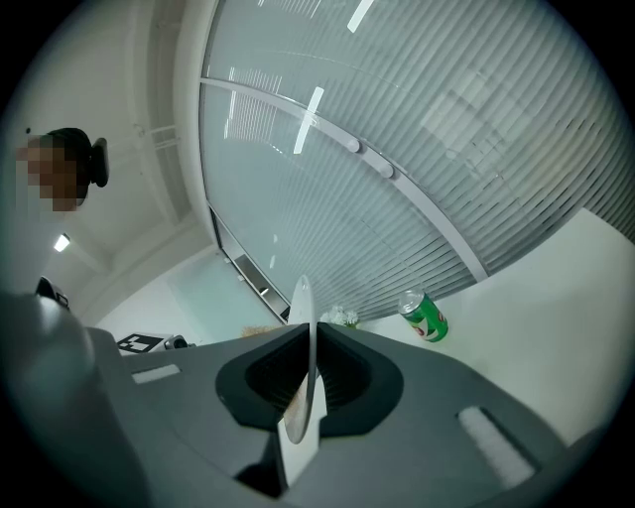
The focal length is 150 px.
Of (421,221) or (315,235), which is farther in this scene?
(315,235)

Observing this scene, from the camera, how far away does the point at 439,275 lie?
34.8cm

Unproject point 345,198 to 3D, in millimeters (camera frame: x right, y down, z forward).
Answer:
(85, -154, 426)

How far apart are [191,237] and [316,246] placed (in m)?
2.454

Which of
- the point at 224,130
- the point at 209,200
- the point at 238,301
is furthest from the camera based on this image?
the point at 238,301

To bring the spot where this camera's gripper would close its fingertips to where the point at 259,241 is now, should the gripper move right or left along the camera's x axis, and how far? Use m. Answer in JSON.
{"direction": "left", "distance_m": 0.369}

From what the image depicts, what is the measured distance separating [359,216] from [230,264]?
6.945ft

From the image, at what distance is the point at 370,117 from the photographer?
26.5 cm

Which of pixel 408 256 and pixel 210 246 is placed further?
pixel 210 246

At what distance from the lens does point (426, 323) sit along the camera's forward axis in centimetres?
22.5

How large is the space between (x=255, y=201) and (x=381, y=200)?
63.9 cm

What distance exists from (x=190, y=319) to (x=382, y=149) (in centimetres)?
232.2

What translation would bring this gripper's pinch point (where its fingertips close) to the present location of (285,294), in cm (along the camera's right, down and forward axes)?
(-23.8, 28.1, 101.3)

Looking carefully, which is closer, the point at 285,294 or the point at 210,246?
the point at 285,294

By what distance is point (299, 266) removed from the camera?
781mm

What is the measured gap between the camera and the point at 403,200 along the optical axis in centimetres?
32.5

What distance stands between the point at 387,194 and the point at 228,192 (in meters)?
1.006

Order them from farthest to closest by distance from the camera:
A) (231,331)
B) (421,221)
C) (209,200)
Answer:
1. (231,331)
2. (209,200)
3. (421,221)

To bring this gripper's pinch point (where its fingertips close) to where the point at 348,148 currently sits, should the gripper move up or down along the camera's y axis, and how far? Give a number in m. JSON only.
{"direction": "up", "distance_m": 0.299}

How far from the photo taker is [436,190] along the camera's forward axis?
26.7 cm

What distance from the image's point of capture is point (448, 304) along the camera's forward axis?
0.902ft

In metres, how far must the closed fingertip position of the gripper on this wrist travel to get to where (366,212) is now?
0.371

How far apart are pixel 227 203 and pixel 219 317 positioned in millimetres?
1427

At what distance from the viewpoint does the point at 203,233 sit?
2.110 metres

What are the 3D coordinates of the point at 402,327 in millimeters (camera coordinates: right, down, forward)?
(239, 216, 360)

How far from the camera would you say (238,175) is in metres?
0.726

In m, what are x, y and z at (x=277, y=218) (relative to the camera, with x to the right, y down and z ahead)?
(-0.189, -0.154, 0.692)
